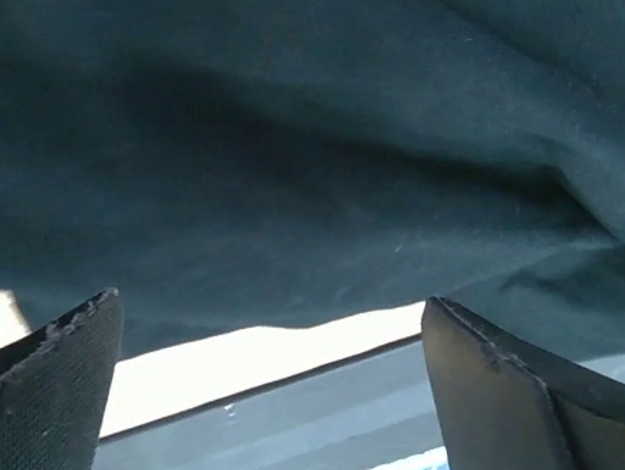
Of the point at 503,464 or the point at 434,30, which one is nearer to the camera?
the point at 503,464

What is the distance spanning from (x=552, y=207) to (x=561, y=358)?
0.14 meters

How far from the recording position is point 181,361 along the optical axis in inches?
9.96

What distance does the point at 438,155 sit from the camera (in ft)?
0.66

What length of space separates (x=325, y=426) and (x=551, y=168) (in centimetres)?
17.9

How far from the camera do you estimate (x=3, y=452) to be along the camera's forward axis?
0.271ft

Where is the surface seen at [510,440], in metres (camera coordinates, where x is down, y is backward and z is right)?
(0.035, -0.097, 0.034)

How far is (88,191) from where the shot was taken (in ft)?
0.58

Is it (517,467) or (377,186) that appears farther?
(377,186)

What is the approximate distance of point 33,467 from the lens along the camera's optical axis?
9.3cm

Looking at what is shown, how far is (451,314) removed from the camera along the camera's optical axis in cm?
13.0

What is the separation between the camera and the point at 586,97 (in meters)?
0.19

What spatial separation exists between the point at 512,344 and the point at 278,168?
103mm

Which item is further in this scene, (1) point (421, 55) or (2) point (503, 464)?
(1) point (421, 55)

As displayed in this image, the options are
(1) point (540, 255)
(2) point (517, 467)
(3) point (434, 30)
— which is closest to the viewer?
(2) point (517, 467)

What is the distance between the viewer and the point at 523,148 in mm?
203

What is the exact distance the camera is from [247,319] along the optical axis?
225mm

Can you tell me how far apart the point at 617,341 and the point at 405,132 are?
175 millimetres

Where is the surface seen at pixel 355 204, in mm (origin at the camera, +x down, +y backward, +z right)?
(-10, -197, 15)

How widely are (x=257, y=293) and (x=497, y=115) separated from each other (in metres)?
0.11

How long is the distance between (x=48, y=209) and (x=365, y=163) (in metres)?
0.11

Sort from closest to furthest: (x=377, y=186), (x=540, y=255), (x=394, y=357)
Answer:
(x=377, y=186) → (x=540, y=255) → (x=394, y=357)

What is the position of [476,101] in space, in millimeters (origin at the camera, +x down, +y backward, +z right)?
(-42, -181, 52)
